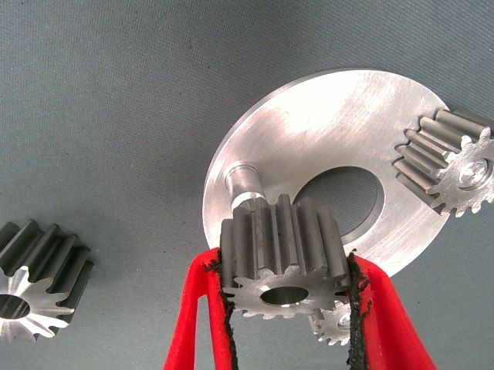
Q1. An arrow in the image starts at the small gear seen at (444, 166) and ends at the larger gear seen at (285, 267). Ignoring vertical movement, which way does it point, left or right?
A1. Left

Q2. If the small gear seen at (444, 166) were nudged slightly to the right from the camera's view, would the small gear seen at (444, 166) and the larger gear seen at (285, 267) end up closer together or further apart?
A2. Further apart

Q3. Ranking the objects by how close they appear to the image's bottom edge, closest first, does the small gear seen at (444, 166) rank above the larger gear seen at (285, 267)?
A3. No

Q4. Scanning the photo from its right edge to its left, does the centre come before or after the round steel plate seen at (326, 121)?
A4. After

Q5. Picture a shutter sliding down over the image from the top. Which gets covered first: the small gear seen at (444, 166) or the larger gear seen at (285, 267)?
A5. The small gear

